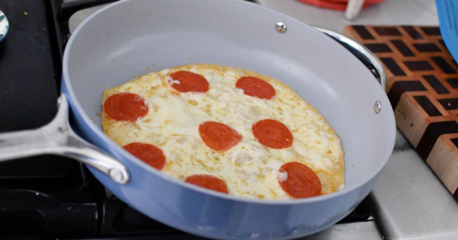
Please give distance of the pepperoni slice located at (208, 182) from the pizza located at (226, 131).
3.1 inches
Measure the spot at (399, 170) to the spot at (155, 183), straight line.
11.9 inches
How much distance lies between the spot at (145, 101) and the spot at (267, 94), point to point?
5.5 inches
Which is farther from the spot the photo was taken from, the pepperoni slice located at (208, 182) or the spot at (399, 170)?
The spot at (399, 170)
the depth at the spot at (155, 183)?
19.2 inches
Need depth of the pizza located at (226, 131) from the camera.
24.9 inches
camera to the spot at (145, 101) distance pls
25.2 inches
